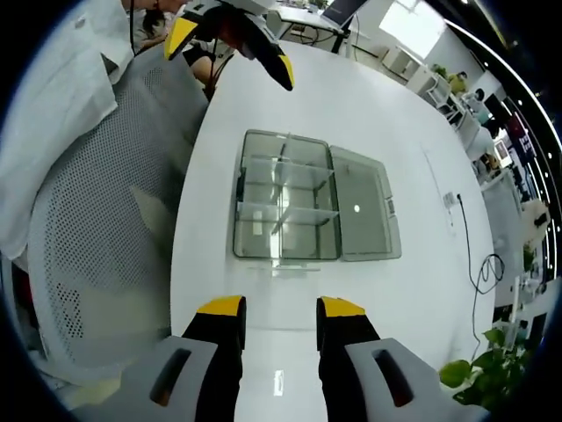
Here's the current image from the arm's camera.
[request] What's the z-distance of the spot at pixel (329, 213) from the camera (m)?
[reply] approx. 0.206 m
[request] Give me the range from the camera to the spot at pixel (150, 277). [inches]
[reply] approx. 6.8 in
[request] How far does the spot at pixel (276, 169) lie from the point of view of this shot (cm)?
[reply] approx. 22.5 cm
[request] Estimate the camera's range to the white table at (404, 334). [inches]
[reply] approx. 8.8 in
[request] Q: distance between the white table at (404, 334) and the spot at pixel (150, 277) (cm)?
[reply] approx. 40.0 cm
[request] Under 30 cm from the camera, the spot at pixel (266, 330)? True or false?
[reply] true
